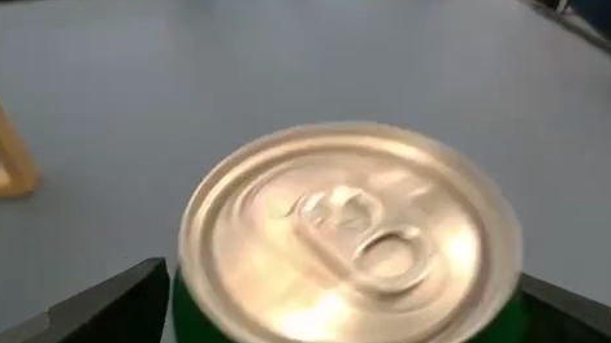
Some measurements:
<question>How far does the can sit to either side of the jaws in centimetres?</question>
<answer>right: 0.2</answer>
